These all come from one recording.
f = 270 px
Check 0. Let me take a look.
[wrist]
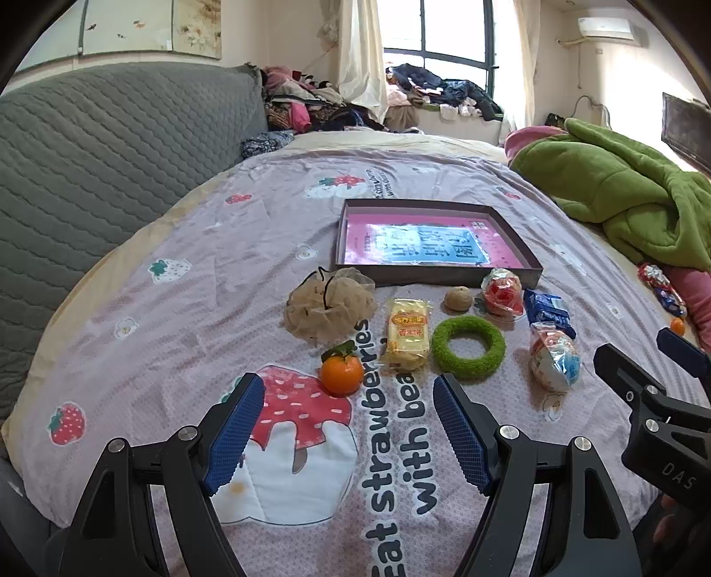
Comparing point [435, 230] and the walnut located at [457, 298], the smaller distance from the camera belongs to the walnut located at [457, 298].
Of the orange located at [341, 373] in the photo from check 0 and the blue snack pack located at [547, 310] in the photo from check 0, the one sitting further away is the blue snack pack.
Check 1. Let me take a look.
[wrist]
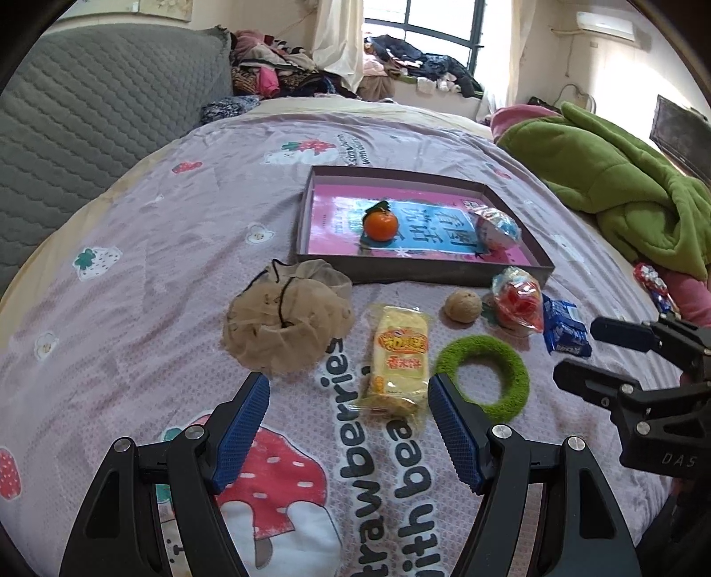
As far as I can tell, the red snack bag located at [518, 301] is 20.1 centimetres from the camera.
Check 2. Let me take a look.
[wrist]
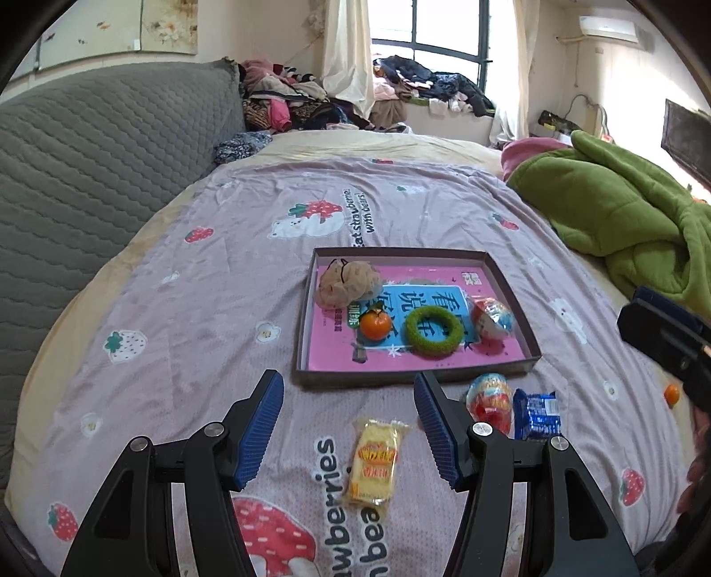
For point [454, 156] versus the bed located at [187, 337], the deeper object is point [454, 156].
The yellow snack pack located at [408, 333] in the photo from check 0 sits 25.5 centimetres from the camera.
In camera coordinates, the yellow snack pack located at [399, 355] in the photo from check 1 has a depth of 18.0 centimetres.
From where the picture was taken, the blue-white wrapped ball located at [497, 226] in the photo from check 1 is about 28.1 centimetres away.
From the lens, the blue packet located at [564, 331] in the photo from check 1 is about 20.4 centimetres away.
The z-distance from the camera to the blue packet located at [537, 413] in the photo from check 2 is 23.4 centimetres.
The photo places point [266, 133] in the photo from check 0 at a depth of 128.0 centimetres.
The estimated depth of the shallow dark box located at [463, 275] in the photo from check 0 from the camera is 33.5 centimetres.
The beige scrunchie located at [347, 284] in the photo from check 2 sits 35.6 centimetres from the camera.
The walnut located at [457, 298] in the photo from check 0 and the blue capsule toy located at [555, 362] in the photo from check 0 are 13.3 centimetres apart.
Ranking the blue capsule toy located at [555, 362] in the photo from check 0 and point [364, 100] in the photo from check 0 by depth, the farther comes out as point [364, 100] in the photo from check 0.
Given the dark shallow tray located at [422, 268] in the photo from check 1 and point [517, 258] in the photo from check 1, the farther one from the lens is point [517, 258] in the photo from check 1.
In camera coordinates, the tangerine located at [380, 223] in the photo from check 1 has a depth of 29.0 centimetres.
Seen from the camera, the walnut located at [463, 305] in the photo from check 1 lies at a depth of 21.6 centimetres.
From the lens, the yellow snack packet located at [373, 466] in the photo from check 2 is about 20.9 centimetres away.
